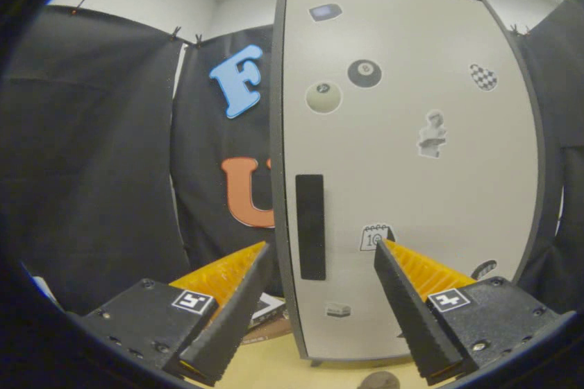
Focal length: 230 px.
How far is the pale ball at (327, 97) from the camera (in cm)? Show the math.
Actual size ≈ 4.4 cm
Edge pixels: (305, 97), (341, 97)
Size in the image = 341 − 305 = 36 px
Depth = focal length × actual size ÷ size in the image = 230 × 4.4 ÷ 36 = 28.1 cm
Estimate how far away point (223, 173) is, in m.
0.974
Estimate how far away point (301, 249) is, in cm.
27.5
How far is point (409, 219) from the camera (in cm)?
25.0
